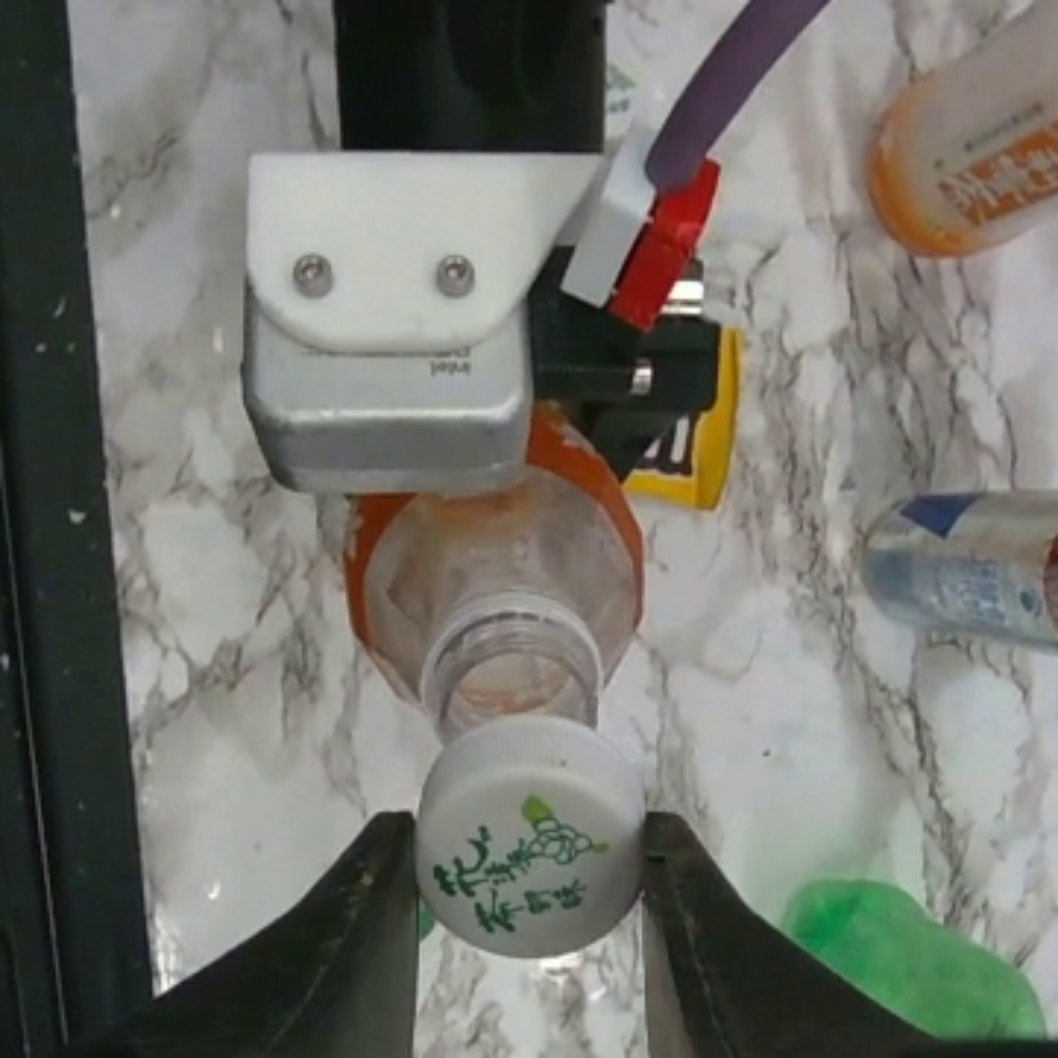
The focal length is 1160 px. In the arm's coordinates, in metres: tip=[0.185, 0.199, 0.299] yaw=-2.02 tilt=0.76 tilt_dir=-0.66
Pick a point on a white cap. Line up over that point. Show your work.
White cap: pixel (531, 810)
Where the gripper would land: (535, 838)
Offset right in the picture ≈ -0.003 m
Offset up in the picture ≈ 0.008 m
Picture right, in the arm's axes = (cos(yaw), sin(yaw)) = (cos(-2.02), sin(-2.02)) = (-0.434, -0.901)
Picture up, in the arm's axes = (-sin(yaw), cos(yaw)) = (0.901, -0.434)
Move = offset right × picture right + offset up × picture up = -0.003 × (-0.434, -0.901) + 0.008 × (0.901, -0.434) = (0.009, -0.001) m
New position = tip + move = (0.185, 0.199) + (0.009, -0.001) = (0.194, 0.198) m
Distance to move = √(0.009² + (-0.001)²) = 0.009 m
Already lined up (within 0.02 m)? 0.009 < 0.02, so yes
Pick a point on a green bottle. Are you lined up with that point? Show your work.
Green bottle: pixel (871, 930)
Where the gripper would land: (535, 838)
Offset right in the picture ≈ 0.161 m
Offset up in the picture ≈ -0.106 m
Picture right, in the arm's axes = (cos(yaw), sin(yaw)) = (cos(-2.02), sin(-2.02)) = (-0.434, -0.901)
Picture up, in the arm's axes = (-sin(yaw), cos(yaw)) = (0.901, -0.434)
Move = offset right × picture right + offset up × picture up = 0.161 × (-0.434, -0.901) + (-0.106) × (0.901, -0.434) = (-0.165, -0.099) m
New position = tip + move = (0.185, 0.199) + (-0.165, -0.099) = (0.020, 0.100) m
Distance to move = √((-0.165)² + (-0.099)²) = 0.192 m
Lined up (within 0.02 m)? 0.192 ≥ 0.02, so no
